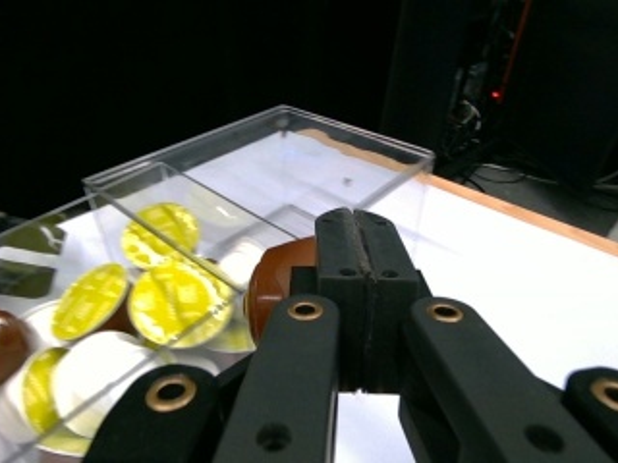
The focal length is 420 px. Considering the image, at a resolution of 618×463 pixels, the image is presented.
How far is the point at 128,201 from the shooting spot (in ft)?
0.948

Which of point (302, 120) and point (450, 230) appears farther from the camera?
point (450, 230)

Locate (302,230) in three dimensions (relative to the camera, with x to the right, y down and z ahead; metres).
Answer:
(-0.007, -0.001, 0.410)

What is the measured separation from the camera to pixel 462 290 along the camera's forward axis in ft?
1.148

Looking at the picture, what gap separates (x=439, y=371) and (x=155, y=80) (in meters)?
1.141

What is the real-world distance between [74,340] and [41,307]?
4.5cm

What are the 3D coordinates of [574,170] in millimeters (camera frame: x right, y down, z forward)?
(973, -223, 1514)

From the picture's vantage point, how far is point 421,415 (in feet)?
0.242

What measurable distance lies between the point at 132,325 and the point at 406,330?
0.208 meters

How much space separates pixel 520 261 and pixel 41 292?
388mm

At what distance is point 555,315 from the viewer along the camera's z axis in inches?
12.92

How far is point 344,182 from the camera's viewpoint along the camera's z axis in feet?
1.245

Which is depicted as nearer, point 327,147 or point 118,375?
point 118,375

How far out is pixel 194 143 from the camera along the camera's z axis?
32.2cm

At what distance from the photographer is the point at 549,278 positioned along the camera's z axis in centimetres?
36.2

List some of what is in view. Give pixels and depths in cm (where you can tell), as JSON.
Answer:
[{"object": "brown capsule", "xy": [280, 276]}, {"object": "box", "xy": [269, 132], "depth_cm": 38.5}]

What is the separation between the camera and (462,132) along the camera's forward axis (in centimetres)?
174.9

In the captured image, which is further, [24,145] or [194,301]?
[24,145]
